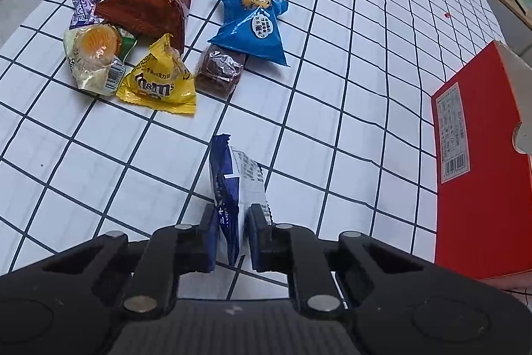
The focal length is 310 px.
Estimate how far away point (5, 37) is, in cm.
23.2
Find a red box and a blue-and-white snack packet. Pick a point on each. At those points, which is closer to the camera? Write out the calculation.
Red box: pixel (494, 112), depth ~ 19.9 cm
Blue-and-white snack packet: pixel (236, 178), depth ~ 14.5 cm
Comparison: 14.5 < 19.9
Answer: blue-and-white snack packet
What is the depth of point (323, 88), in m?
0.275
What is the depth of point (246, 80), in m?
0.261
